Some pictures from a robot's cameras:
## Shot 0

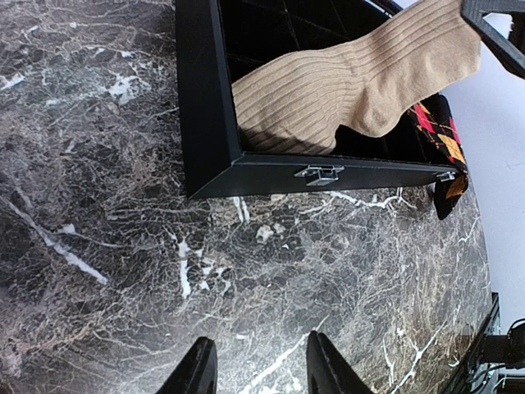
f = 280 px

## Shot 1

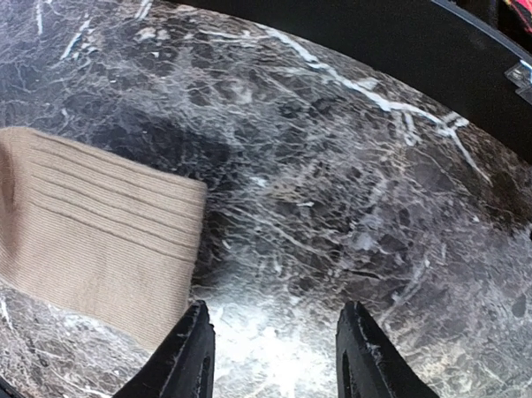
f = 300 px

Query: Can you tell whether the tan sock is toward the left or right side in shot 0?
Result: right
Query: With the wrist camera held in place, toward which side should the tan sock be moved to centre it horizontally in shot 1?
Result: right
